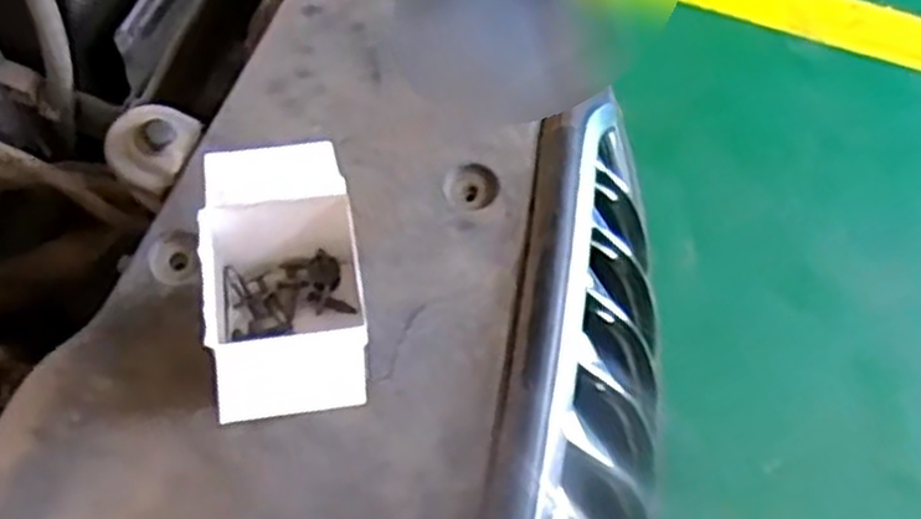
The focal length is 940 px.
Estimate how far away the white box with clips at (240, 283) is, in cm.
47.2
